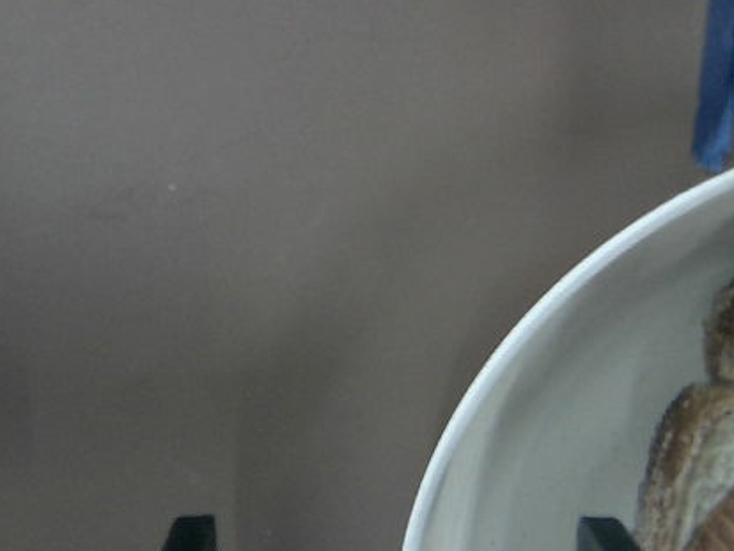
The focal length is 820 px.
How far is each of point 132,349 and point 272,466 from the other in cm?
4.1

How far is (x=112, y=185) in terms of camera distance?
6.64 inches

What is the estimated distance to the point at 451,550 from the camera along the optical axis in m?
0.189

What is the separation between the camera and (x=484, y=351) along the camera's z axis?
0.184 meters

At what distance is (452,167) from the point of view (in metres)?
0.174

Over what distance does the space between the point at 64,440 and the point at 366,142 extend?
9.3 centimetres

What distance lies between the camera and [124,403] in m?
0.180

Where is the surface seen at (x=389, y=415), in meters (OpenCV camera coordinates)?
(0.005, 0.031, 0.185)

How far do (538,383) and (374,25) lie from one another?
0.086m

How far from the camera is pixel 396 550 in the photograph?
0.633 feet

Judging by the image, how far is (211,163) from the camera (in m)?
0.169

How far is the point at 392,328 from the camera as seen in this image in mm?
181

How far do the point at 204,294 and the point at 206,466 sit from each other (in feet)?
0.132

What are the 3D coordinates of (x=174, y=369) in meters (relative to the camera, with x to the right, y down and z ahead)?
(-0.042, 0.021, 0.179)

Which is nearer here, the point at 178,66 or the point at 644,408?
the point at 178,66

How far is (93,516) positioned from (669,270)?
14.0 cm

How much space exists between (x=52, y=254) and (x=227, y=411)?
0.051 metres

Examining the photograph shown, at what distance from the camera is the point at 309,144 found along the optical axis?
170 millimetres

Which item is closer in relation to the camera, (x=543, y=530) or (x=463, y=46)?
(x=463, y=46)

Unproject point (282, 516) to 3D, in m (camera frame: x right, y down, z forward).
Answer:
(-0.019, 0.055, 0.189)
